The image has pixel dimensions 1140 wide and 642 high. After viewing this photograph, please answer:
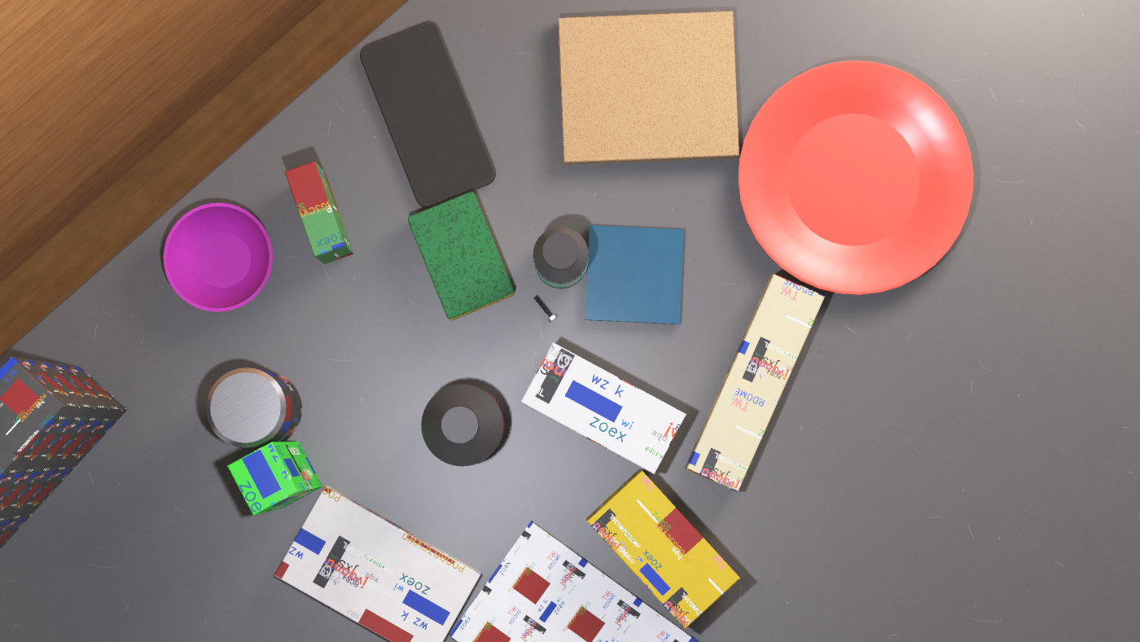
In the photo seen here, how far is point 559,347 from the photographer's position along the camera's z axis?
1885 millimetres

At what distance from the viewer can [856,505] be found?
195.2 cm

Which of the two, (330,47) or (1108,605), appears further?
(330,47)

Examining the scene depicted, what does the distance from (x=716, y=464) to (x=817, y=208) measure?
24.5 cm

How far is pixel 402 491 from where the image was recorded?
195.2 cm

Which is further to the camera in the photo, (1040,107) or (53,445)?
(1040,107)

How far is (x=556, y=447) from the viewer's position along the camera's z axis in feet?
6.411

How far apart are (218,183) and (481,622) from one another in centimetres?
45.0

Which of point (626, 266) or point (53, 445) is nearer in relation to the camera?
point (53, 445)

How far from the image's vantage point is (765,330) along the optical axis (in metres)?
1.921

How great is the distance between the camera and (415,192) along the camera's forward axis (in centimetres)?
195.7

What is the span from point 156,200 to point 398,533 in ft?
2.841

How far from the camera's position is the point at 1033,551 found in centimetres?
195.0

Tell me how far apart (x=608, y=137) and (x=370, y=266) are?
0.239 metres

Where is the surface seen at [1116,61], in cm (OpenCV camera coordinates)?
(48.5, -23.0, 197.3)

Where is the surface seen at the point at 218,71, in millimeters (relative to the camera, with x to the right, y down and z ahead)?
(-406, -288, 2569)

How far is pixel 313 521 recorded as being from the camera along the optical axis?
75.72 inches

